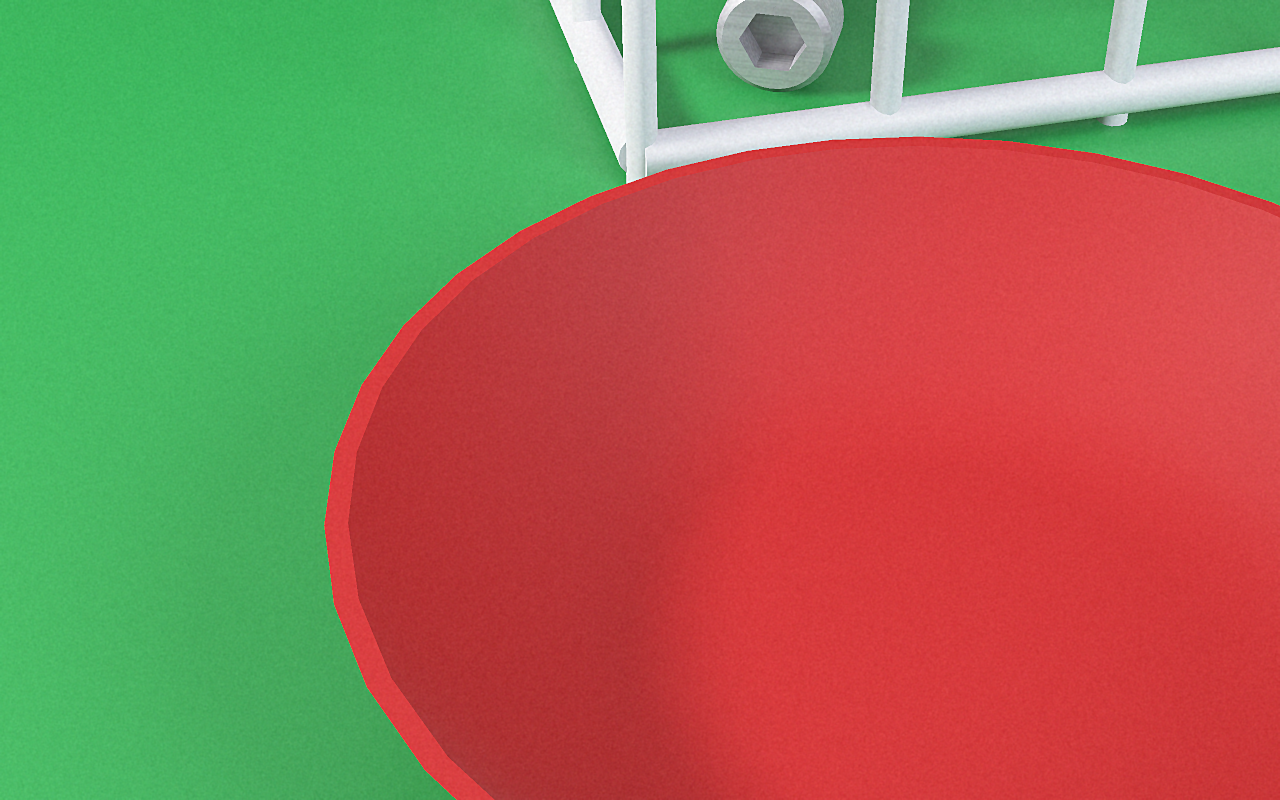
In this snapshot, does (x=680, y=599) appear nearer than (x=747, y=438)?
Yes

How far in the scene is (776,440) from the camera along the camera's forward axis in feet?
0.95

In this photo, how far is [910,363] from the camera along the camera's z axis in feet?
0.98

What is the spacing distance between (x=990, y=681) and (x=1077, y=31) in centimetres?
20.5

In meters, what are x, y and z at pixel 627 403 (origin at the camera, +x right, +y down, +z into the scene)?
(-0.002, 0.001, 0.285)

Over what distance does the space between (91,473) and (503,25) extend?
0.541 ft

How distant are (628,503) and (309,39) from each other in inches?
7.17

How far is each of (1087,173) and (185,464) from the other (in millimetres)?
154

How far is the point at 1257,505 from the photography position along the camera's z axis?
0.890 feet

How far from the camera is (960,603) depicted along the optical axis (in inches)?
10.33

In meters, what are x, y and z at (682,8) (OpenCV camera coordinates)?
(0.010, -0.090, 0.420)

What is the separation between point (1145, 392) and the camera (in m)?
0.29

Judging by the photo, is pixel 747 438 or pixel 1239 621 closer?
pixel 1239 621

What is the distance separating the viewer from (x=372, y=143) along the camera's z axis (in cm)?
37.5

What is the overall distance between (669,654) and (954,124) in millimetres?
153

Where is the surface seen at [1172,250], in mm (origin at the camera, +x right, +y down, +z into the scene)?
(85, -24, 291)

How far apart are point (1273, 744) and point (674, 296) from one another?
0.370 feet

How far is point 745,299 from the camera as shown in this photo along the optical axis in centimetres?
29.7

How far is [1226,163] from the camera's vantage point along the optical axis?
1.190 ft

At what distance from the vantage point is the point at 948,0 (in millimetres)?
421
